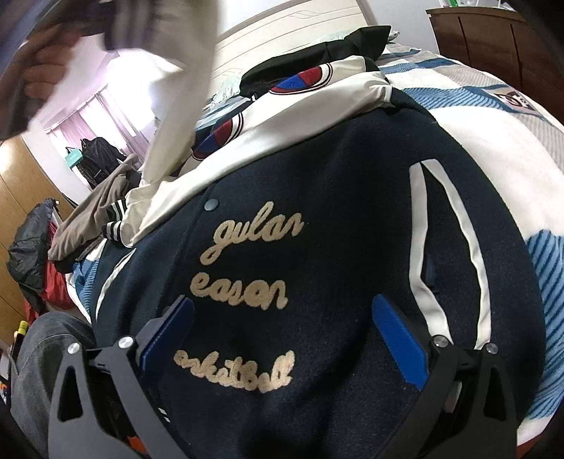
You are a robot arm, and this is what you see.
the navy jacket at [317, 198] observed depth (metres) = 0.141
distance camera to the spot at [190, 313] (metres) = 0.102
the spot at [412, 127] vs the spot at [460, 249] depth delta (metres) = 0.053
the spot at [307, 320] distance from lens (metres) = 0.101
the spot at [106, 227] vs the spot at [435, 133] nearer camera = spot at [435, 133]
